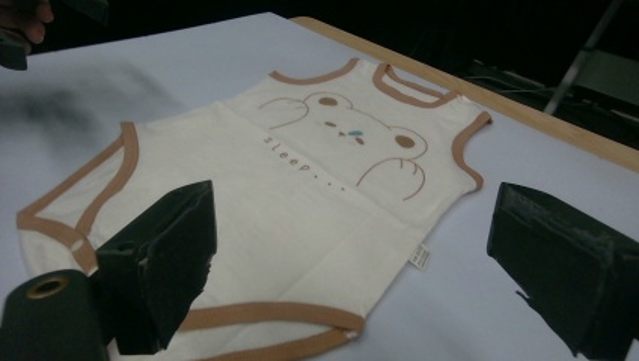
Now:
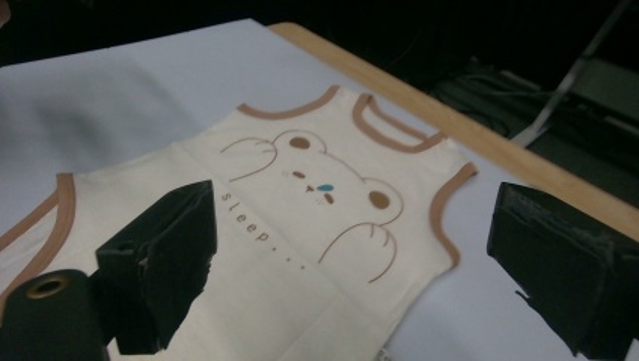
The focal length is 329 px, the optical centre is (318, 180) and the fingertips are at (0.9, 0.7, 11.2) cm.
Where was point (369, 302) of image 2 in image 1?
[405, 213]
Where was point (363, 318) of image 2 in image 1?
[402, 223]
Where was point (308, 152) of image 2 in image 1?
[336, 108]
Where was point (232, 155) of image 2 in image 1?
[269, 110]
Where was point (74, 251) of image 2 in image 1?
[143, 178]
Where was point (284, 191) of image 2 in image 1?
[318, 136]
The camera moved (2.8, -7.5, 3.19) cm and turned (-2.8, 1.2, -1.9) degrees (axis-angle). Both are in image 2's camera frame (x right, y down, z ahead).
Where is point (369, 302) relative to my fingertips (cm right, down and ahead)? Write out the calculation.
Match in image 1: (405, 213)
Lens distortion: small
Corrected for the turn = (405, 213) rotated by (2.8, -1.2, 1.9) degrees = (396, 199)
Disparity in y = 199 − 302 = -103 px
Pixels from centre = 199 − 180 = 19 px
Depth = (focal length × move down − pixels from centre × move ahead) ÷ disparity = (329 × (-7.5) − 19 × 3.19) ÷ (-103) = (-2467.5 − 60.61) ÷ (-103) = -2528.11 ÷ (-103) = 24.5 cm
Right of the camera = (x − centre x) × depth ÷ focal length = (369 − 318) × 24.5 ÷ 329 = 3.8 cm
Down from the camera = (y − centre y) × depth ÷ focal length = (302 − 180) × 24.5 ÷ 329 = 9.1 cm
Offset = (right, down, depth) − fingertips = (3.8, 9.1, 24.5) − (0.9, 0.7, 11.2) = (2.9, 8.4, 13.3) cm
Is that point where the fingertips would close? no
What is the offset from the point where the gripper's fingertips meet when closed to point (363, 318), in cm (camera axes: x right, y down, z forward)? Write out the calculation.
Match in image 1: (402, 223)
Lens distortion: small
Corrected for the turn = (402, 223) rotated by (2.8, -1.2, 1.9) degrees = (393, 209)
Disparity in y = 209 − 318 = -109 px
Pixels from centre = 209 − 180 = 29 px
Depth = (focal length × move down − pixels from centre × move ahead) ÷ disparity = (329 × (-7.5) − 29 × 3.19) ÷ (-109) = (-2467.5 − 92.51) ÷ (-109) = -2560.01 ÷ (-109) = 23.5 cm
Right of the camera = (x − centre x) × depth ÷ focal length = (363 − 318) × 23.5 ÷ 329 = 3.2 cm
Down from the camera = (y − centre y) × depth ÷ focal length = (318 − 180) × 23.5 ÷ 329 = 9.9 cm
Offset = (right, down, depth) − fingertips = (3.2, 9.9, 23.5) − (0.9, 0.7, 11.2) = (2.3, 9.2, 12.3) cm
Is that point where the fingertips would close? no
